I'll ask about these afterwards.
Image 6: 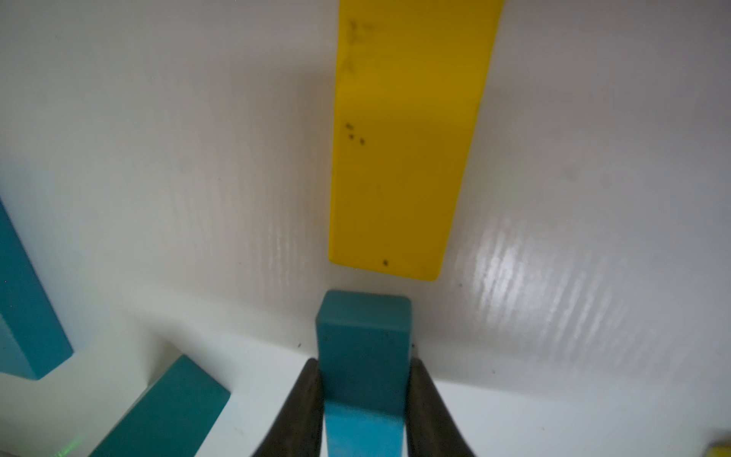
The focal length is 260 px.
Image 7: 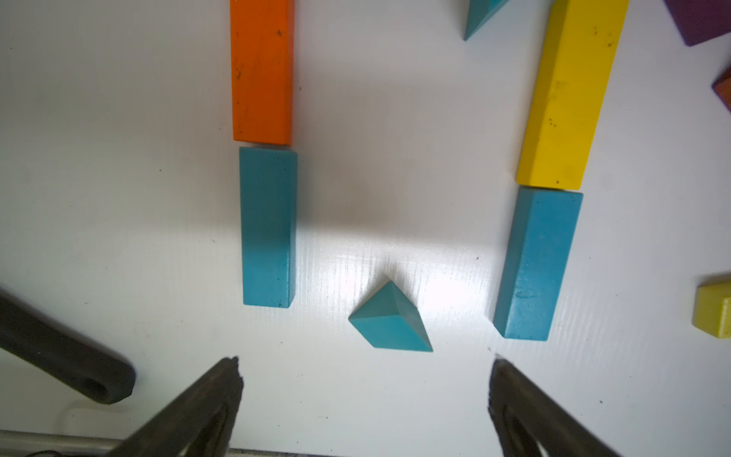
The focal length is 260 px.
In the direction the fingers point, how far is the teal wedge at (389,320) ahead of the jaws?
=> 42 millimetres more.
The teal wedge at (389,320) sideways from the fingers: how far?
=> Best guess: 14 millimetres to the right.
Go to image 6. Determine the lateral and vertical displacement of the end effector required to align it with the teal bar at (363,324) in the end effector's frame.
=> About 0 millimetres to the left and 31 millimetres up.
